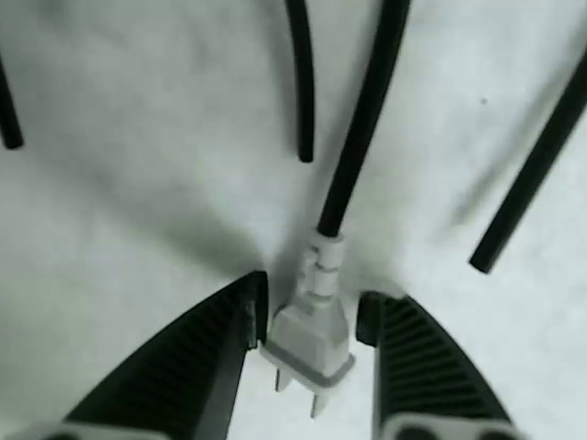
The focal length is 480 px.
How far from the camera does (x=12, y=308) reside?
14.3cm

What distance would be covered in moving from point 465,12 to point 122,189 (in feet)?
0.270

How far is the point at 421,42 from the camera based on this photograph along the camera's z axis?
9.0 cm

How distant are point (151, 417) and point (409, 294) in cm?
7.2

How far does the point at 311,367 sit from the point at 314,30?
8.3cm

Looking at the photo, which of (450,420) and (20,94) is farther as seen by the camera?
(20,94)

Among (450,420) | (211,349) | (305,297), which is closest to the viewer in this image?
(450,420)

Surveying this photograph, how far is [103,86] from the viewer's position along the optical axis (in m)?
0.099

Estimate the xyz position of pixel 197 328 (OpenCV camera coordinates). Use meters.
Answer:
(-0.021, 0.024, 0.106)

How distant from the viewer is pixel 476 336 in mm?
133

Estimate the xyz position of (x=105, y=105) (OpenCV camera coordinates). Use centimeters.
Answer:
(-4.0, -2.4, 10.2)

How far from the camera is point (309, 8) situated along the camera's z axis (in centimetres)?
8.7

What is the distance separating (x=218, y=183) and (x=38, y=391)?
0.372 ft

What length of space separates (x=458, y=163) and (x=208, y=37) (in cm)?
5.7

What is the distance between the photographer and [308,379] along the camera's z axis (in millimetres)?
125

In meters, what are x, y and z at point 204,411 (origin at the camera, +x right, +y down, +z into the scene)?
(-0.016, 0.035, 0.087)

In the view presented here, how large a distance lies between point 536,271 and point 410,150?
46 millimetres

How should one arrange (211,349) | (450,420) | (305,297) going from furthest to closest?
(305,297), (211,349), (450,420)

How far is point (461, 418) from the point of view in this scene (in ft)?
0.273

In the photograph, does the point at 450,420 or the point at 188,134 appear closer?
the point at 450,420

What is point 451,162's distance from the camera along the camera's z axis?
4.08 inches

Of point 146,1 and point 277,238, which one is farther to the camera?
point 277,238

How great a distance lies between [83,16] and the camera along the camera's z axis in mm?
91
